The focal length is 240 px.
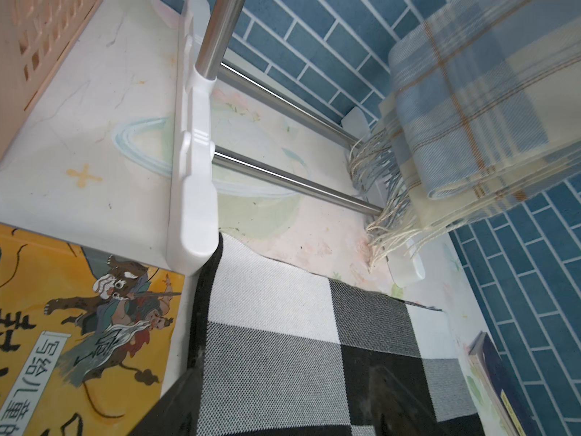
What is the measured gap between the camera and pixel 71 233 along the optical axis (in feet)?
0.583

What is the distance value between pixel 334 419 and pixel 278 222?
20.7cm

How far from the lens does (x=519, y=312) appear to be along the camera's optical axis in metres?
0.599

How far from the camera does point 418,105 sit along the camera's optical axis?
0.371m

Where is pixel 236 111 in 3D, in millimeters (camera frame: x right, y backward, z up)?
(-82, -371, 147)

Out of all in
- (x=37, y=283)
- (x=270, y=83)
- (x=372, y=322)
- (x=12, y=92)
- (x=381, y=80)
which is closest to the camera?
(x=37, y=283)

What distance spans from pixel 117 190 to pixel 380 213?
15.13 inches

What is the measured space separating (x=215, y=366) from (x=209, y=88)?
261mm

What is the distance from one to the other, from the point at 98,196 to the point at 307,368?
0.778ft

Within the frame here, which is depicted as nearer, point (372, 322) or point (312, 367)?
point (312, 367)

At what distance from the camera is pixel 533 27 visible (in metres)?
0.291

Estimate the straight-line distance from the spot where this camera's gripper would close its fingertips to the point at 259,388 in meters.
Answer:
0.131

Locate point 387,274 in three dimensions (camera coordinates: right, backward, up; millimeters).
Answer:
(169, -427, -94)

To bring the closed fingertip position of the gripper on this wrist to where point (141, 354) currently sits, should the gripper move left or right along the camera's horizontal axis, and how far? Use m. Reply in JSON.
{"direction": "left", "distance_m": 0.102}

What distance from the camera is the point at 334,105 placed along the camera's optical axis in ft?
1.929

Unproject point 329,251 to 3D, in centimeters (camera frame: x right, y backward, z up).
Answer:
(5.7, -35.9, -4.8)

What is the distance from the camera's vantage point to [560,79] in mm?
259

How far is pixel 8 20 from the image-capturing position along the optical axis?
158mm

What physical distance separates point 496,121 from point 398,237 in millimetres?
185

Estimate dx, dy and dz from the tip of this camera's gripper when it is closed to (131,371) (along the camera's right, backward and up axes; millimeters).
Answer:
(-104, -63, -39)

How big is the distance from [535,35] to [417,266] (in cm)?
29.6

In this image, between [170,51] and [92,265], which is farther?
[170,51]

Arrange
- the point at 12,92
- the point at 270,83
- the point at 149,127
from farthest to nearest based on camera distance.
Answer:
the point at 270,83, the point at 149,127, the point at 12,92

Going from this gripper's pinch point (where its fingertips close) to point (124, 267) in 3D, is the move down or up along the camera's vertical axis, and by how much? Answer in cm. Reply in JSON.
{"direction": "up", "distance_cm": 2.0}

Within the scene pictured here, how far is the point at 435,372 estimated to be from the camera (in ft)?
1.201

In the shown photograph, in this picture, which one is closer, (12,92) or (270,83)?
(12,92)

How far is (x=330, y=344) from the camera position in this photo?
0.266 metres
